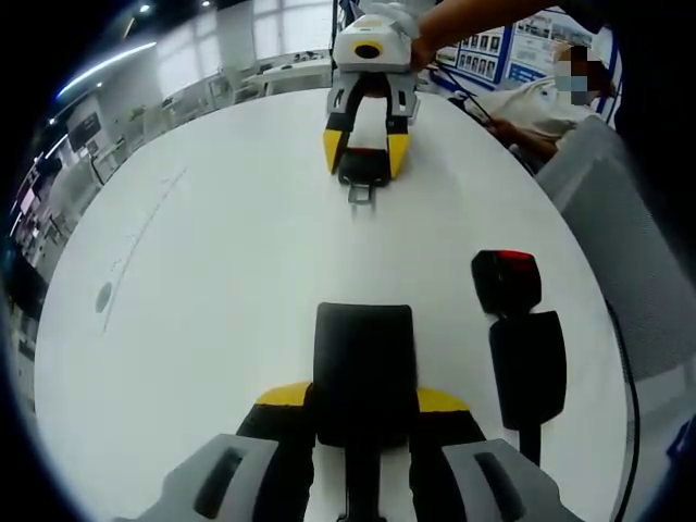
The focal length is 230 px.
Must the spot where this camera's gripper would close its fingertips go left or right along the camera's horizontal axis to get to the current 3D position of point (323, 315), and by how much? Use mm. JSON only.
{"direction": "left", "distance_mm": 21}

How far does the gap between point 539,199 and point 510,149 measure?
1.743 ft

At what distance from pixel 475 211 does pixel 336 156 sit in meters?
0.16

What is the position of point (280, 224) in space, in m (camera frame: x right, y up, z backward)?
(-0.069, 0.049, -0.192)

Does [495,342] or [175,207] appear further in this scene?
[175,207]

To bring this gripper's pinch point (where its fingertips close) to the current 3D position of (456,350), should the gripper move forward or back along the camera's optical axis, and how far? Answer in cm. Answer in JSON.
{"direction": "forward", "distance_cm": 2.2}

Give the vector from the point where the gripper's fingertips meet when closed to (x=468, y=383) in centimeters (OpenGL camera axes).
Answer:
(6.7, -0.7, -1.0)

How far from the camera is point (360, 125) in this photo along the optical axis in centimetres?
31.8

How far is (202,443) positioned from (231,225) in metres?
0.19

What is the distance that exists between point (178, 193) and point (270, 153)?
0.467ft

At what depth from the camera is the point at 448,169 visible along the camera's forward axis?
25.2cm

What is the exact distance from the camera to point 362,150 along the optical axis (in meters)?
0.22

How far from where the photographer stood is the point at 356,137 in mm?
290

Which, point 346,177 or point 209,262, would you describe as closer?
point 209,262

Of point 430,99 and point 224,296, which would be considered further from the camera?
point 430,99

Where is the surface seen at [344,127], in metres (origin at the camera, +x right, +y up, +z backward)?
(-0.015, 0.165, -0.210)

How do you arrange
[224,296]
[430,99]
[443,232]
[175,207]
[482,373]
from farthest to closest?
[430,99] → [175,207] → [443,232] → [224,296] → [482,373]

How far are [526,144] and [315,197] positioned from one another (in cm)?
74.9

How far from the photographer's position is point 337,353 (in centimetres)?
10.1

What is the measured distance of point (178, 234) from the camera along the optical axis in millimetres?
189

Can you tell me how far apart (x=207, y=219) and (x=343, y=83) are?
21.5 centimetres

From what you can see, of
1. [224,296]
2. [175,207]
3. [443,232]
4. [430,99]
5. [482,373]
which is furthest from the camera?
[430,99]

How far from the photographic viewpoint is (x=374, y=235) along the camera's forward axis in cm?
18.6

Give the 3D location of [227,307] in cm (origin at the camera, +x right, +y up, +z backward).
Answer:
(-9.5, -1.9, -14.9)

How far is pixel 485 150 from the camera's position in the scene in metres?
0.30

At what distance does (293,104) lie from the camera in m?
0.41

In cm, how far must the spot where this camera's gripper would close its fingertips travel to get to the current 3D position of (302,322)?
5.9
